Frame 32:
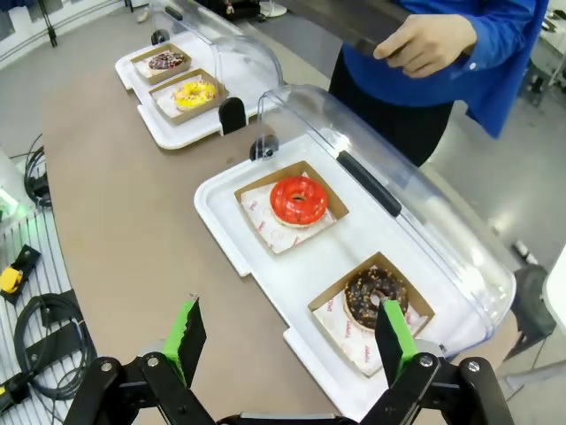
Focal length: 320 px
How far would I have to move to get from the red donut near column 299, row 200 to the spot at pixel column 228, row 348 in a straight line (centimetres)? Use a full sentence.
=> Measured point to point, the red donut near column 299, row 200 and the spot at pixel column 228, row 348 are 24.8 centimetres apart.
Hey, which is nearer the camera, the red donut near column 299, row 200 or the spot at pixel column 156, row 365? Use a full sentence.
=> Depth-wise, of the red donut near column 299, row 200 and the spot at pixel column 156, row 365, the nearer is the spot at pixel column 156, row 365.
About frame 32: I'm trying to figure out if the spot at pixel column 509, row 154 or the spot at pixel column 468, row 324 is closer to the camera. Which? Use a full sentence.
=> Between the spot at pixel column 509, row 154 and the spot at pixel column 468, row 324, the lens is nearest to the spot at pixel column 468, row 324.
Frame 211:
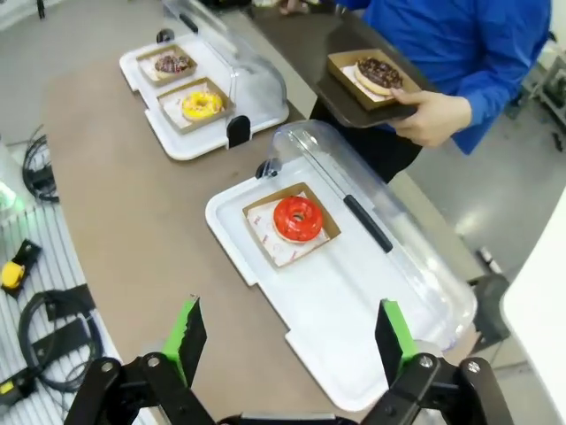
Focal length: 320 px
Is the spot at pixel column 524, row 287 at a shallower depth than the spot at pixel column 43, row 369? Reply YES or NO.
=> NO.
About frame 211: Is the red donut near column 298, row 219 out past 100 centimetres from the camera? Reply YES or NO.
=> NO.
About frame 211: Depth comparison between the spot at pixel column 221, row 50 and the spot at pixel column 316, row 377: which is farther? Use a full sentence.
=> Comparing the spot at pixel column 316, row 377 and the spot at pixel column 221, row 50, the more distant object is the spot at pixel column 221, row 50.
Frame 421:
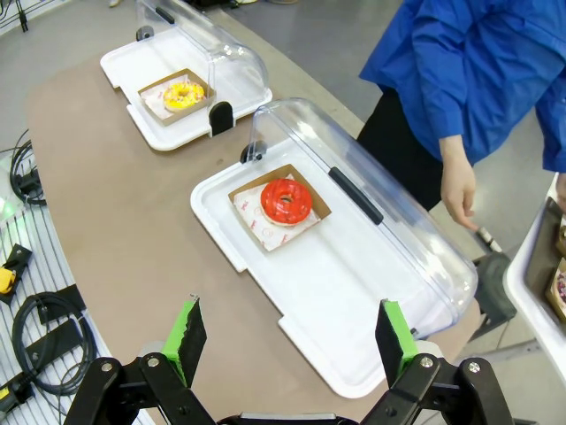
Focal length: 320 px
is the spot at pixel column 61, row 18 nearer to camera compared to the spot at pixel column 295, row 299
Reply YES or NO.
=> NO.
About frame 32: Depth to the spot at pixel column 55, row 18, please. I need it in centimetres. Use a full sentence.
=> Along the camera's viewing axis, the spot at pixel column 55, row 18 is 256.2 centimetres out.
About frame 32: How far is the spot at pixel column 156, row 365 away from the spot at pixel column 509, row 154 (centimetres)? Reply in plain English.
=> Straight-line distance, the spot at pixel column 156, row 365 to the spot at pixel column 509, row 154: 266.6 centimetres.
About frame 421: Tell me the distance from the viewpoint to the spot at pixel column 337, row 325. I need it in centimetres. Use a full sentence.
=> In camera coordinates, the spot at pixel column 337, row 325 has a depth of 49.8 centimetres.
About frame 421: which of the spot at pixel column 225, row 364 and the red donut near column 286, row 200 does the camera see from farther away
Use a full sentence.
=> Ranking the spot at pixel column 225, row 364 and the red donut near column 286, row 200 by depth, the farther comes out as the red donut near column 286, row 200.
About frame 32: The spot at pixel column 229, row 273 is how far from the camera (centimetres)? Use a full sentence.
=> The z-distance from the camera to the spot at pixel column 229, row 273 is 47.5 centimetres.
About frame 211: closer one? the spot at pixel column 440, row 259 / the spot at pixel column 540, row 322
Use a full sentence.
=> From the camera's viewpoint, the closer of the spot at pixel column 440, row 259 and the spot at pixel column 540, row 322 is the spot at pixel column 440, row 259.
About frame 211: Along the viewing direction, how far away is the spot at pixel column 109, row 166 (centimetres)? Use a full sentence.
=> The camera's distance to the spot at pixel column 109, row 166 comes out to 60.9 centimetres.
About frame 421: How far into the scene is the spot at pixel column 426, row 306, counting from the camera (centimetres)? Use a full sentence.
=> The estimated depth of the spot at pixel column 426, row 306 from the camera is 53.4 centimetres.
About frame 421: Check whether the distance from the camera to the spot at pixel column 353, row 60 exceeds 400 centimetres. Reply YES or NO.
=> NO.
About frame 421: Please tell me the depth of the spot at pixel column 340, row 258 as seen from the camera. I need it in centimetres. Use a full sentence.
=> The spot at pixel column 340, row 258 has a depth from the camera of 55.7 centimetres.
